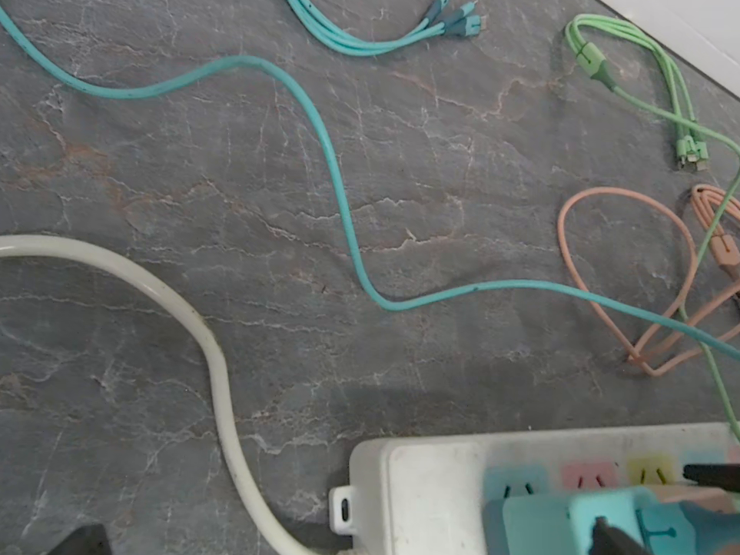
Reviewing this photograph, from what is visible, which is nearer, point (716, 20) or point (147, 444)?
point (147, 444)

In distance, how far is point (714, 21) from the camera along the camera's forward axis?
48.5 centimetres

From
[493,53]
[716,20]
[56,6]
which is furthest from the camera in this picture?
[716,20]

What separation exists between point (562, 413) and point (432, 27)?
214 mm

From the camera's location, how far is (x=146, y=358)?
0.185m

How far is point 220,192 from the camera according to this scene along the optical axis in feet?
0.707

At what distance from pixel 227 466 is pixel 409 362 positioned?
9.0cm

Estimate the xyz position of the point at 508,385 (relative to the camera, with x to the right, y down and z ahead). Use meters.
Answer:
(0.068, 0.050, 0.262)

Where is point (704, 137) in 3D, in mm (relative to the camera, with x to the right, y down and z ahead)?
(284, -113, 446)

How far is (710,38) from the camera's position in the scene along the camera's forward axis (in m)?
0.499

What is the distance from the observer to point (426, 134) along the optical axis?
0.934ft

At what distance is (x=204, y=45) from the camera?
231mm

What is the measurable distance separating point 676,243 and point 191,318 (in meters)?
0.342

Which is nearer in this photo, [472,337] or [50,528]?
[50,528]

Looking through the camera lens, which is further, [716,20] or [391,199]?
[716,20]

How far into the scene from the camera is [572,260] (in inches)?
12.38

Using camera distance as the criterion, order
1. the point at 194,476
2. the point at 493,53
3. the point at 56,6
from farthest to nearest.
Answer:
the point at 493,53 > the point at 56,6 > the point at 194,476

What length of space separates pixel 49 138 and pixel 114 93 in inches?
1.23

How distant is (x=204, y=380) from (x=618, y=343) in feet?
0.787

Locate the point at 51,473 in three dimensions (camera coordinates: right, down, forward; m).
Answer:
(-0.101, 0.058, 0.162)

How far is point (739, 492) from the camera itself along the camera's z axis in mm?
216

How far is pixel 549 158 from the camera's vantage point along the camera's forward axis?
1.095 feet

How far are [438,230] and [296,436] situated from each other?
12.2 centimetres
